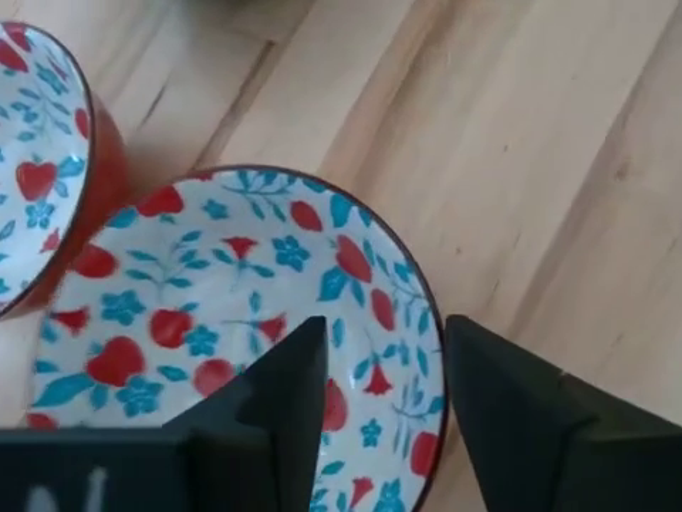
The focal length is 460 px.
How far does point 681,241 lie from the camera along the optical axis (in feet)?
0.497

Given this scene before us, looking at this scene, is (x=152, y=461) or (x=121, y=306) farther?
(x=121, y=306)

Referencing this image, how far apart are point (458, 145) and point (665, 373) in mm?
105

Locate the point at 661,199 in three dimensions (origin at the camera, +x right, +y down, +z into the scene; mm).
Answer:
(110, -19, 155)

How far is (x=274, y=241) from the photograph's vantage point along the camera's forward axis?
0.146 meters

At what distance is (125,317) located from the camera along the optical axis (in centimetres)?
15.2

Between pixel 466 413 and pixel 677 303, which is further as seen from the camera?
pixel 677 303

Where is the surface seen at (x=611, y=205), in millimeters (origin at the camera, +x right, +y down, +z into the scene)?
(95, -18, 159)

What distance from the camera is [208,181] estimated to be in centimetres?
14.0

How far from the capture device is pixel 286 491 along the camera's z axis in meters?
0.065

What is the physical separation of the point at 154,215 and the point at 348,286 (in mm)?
65

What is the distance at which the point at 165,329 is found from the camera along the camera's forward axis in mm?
157

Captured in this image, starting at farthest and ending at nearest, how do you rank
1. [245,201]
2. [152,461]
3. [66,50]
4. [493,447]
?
[66,50] → [245,201] → [493,447] → [152,461]

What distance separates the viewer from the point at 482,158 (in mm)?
172

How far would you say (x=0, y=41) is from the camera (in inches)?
7.09

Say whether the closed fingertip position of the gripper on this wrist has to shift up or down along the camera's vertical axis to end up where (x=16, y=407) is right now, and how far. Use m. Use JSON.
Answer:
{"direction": "down", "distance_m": 0.046}

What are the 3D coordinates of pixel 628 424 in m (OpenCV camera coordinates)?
(0.036, 0.021, 0.057)

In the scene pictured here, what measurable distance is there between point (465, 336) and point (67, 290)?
12.0 cm

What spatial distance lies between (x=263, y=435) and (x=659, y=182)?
0.162 meters

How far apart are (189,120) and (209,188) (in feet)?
0.268

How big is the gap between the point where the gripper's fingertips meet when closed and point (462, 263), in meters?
0.069

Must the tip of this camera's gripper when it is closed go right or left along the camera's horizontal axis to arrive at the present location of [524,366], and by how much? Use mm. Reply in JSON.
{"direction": "right", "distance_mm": 19}

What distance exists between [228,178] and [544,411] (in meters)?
0.108

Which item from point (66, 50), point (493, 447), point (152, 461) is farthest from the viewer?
point (66, 50)

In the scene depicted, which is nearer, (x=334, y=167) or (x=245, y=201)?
(x=245, y=201)

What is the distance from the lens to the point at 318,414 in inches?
3.49

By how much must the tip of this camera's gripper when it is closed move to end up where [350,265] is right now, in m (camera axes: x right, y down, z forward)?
(-0.009, -0.018, 0.029)
